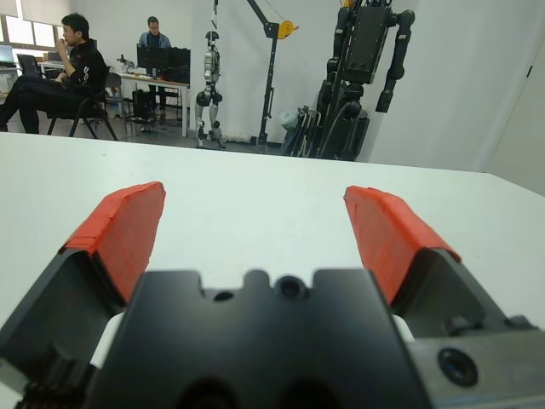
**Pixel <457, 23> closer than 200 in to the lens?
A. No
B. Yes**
B

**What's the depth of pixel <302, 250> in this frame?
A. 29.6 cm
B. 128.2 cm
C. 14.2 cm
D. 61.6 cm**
A

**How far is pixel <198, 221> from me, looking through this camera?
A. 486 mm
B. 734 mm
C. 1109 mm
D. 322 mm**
D

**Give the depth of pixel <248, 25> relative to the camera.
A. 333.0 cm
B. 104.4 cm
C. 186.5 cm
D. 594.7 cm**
A

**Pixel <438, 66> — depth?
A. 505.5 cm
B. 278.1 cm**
B

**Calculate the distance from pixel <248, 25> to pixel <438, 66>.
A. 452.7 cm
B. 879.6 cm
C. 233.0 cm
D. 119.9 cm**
C

